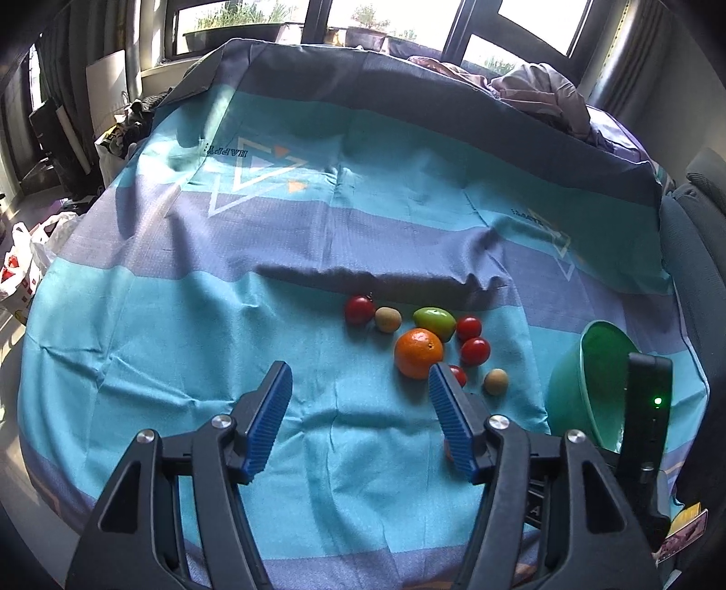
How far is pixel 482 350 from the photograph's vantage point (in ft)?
0.842

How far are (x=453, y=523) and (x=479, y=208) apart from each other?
463mm

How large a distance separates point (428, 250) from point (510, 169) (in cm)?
36.2

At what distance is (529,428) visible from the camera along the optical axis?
8.51 inches

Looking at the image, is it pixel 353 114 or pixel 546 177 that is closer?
pixel 353 114

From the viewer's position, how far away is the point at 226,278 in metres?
0.253

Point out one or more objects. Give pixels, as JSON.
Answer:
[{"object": "bowl", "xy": [585, 385]}]

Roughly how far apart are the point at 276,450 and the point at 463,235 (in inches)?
13.68

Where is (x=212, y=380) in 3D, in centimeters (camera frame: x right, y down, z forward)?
(-12.3, 6.7, 19.4)

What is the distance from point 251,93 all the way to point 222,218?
295 mm

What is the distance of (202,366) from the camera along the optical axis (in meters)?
0.205

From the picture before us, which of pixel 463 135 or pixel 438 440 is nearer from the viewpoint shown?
pixel 438 440

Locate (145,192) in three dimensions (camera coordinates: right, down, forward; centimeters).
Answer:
(-30.9, -14.7, 28.2)

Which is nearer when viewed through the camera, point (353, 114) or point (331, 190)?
point (331, 190)

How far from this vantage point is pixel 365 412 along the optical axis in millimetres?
219

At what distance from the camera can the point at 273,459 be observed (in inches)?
7.19

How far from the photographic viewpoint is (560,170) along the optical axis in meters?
0.483

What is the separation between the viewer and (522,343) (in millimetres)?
262
